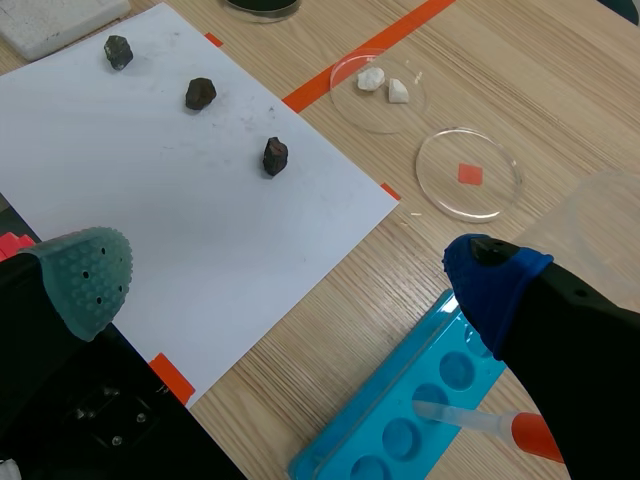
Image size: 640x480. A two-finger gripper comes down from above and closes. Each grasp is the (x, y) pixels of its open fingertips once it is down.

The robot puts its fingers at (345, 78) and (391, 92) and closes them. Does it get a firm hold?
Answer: No

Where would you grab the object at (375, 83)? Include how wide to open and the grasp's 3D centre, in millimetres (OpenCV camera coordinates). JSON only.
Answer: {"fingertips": [[346, 102], [391, 69]], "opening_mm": 63, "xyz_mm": [39, -139, 356]}

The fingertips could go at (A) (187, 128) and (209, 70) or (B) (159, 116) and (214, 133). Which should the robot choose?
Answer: A

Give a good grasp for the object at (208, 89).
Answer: [[178, 91], [224, 105]]

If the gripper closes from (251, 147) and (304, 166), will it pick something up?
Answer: Yes

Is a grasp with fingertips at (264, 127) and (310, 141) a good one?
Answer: No

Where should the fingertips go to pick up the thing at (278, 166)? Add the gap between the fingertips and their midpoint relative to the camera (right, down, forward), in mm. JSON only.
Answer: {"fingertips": [[251, 154], [299, 169]], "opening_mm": 39, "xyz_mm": [-40, -60, 310]}

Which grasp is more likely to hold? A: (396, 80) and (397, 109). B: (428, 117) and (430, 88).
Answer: A

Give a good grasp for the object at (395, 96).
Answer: [[394, 74], [397, 116]]

